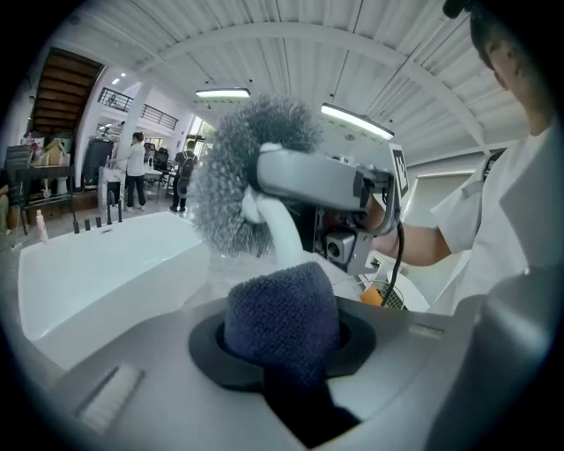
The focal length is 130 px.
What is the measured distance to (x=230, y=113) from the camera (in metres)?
0.079

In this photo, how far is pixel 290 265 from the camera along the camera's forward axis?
64mm

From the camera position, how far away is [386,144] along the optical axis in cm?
9.6

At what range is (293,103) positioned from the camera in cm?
8.1

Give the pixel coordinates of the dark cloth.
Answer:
[280, 308]
